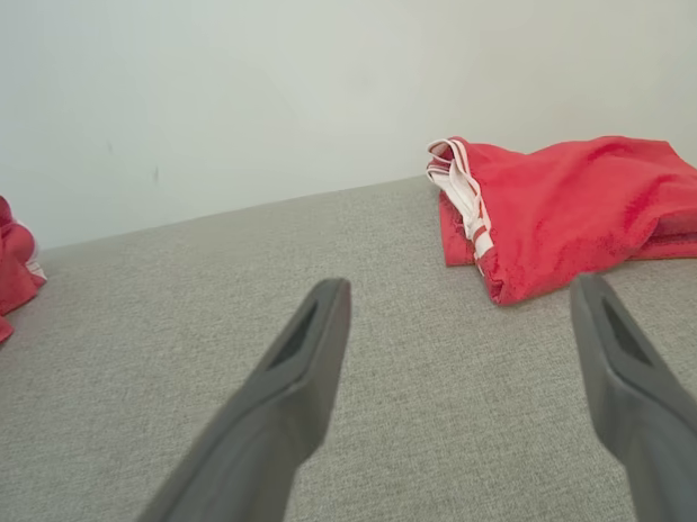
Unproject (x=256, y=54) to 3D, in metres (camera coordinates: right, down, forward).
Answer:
(-0.092, -0.215, 0.617)

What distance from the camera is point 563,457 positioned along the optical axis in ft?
0.671

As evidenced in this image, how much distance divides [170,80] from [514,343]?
499mm

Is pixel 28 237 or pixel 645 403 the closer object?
pixel 645 403

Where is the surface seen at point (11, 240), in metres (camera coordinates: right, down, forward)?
(-0.214, -0.013, 0.413)

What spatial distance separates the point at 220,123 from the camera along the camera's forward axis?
0.645 metres

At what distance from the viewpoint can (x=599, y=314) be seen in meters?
0.091

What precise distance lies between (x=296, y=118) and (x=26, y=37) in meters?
0.257

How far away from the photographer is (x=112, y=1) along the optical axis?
23.40 inches

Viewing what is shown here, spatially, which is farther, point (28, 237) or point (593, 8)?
point (593, 8)

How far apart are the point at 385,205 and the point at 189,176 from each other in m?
0.305

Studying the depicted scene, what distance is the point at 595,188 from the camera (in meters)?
0.329

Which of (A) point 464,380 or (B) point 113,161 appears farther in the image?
(B) point 113,161

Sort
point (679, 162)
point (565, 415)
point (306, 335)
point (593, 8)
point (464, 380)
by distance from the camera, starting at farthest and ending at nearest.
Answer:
point (593, 8) → point (679, 162) → point (464, 380) → point (565, 415) → point (306, 335)

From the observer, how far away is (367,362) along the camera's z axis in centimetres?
27.6

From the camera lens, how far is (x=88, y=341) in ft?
1.129

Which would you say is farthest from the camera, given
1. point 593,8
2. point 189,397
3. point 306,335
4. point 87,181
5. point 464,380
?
point 87,181

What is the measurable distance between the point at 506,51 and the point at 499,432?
1.697 feet

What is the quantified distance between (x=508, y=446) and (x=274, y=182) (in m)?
0.509

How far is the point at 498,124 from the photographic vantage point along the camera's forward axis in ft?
2.136

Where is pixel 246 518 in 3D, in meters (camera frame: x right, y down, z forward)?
(-0.012, 0.031, 0.069)

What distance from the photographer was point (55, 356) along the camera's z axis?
337 mm

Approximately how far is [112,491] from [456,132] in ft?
1.727
